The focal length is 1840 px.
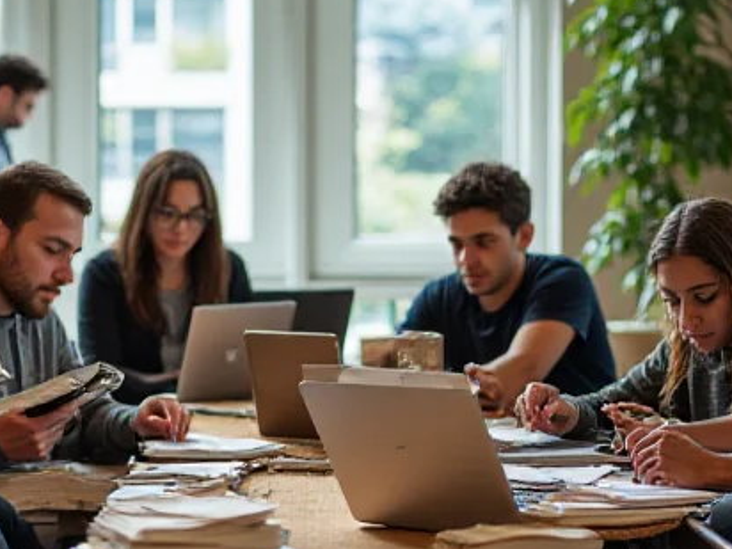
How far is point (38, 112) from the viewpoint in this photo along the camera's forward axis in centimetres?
706

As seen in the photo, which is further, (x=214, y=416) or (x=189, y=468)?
(x=214, y=416)

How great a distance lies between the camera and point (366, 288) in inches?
283

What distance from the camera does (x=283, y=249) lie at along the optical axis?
723cm

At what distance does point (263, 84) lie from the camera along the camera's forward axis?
23.5 ft

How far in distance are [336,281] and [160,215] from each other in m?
2.57

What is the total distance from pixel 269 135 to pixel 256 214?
0.31 meters

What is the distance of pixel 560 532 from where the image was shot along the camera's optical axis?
2402 mm

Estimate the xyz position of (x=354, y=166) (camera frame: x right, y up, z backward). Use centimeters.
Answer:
(-5, 42, -720)

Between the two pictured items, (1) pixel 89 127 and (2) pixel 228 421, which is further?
(1) pixel 89 127

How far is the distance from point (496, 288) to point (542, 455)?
46.7 inches

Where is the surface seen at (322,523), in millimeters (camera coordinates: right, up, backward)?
(-65, -369, -2728)

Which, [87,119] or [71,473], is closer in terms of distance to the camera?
[71,473]

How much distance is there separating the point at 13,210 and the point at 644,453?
1.48 meters

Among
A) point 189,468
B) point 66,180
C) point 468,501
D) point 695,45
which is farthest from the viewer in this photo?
point 695,45

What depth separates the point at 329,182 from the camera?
23.6 feet

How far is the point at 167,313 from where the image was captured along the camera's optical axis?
4704mm

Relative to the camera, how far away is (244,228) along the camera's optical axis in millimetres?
7227

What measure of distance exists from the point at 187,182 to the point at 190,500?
7.98ft

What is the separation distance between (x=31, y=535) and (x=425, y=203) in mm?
3869

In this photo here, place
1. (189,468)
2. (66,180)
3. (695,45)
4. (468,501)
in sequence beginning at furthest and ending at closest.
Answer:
1. (695,45)
2. (66,180)
3. (189,468)
4. (468,501)

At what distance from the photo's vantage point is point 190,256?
477 cm

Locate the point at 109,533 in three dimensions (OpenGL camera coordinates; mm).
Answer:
(-312, -316, -2231)
